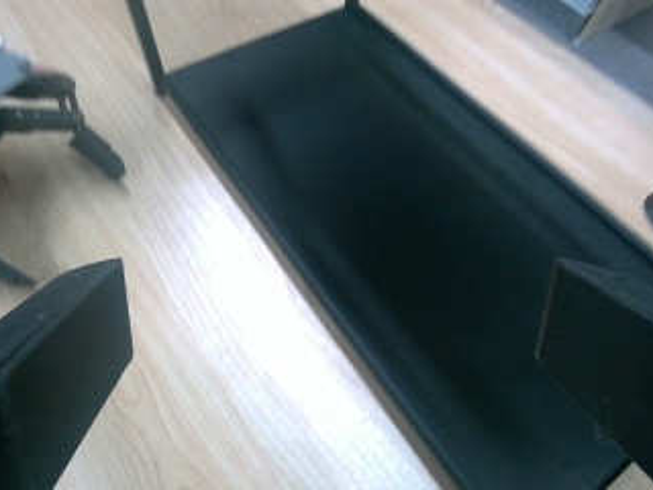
Q: The surface at (158, 248) and the surface at (490, 421): which is further from the camera?
A: The surface at (158, 248).
Q: The surface at (337, 201) and the surface at (374, 372): which is further from the camera?
A: The surface at (337, 201).
Q: The surface at (496, 119) and the surface at (303, 317): which is further from the camera?
A: The surface at (496, 119).
Q: What's the length of the vector from the surface at (307, 278) to the surface at (374, 372)?
A: 3 inches.
Q: For this image, determine the depth of the surface at (307, 278).
A: 11 inches.
Q: Checking: how far is the surface at (337, 201) from the surface at (158, 248)?
A: 5 inches.
